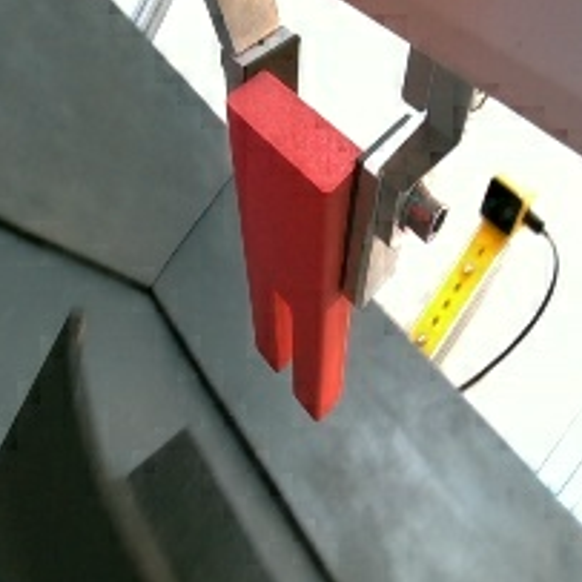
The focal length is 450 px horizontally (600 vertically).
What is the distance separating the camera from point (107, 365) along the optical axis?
0.327 metres

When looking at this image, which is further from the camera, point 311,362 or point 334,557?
point 334,557

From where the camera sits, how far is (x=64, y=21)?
1.322 feet

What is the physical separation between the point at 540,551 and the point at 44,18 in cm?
53.3

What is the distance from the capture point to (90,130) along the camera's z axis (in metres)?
0.419

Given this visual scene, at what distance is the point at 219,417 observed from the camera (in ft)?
1.320

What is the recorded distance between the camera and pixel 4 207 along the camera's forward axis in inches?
13.64

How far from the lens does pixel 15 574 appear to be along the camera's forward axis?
0.161 m

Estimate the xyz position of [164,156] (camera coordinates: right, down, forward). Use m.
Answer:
(-0.140, -0.112, 0.501)

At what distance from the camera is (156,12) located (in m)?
0.949

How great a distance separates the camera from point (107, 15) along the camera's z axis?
44.7 cm

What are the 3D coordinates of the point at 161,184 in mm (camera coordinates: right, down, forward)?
(-142, -87, 495)

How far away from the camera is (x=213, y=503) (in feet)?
0.782

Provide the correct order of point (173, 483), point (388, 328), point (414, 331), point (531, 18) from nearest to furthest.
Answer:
1. point (531, 18)
2. point (173, 483)
3. point (388, 328)
4. point (414, 331)

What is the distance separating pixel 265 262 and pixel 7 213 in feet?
0.974

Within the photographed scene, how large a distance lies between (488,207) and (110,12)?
42.6 cm

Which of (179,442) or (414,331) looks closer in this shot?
(179,442)

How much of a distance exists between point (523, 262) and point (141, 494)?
478mm

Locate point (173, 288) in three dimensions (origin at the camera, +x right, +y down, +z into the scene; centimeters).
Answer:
(-12.6, -0.2, 47.8)

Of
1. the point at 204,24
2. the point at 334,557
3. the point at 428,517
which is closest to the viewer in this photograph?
the point at 334,557

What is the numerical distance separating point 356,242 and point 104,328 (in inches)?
11.72

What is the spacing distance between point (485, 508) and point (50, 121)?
0.446 meters

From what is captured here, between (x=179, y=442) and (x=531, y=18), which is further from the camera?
(x=179, y=442)
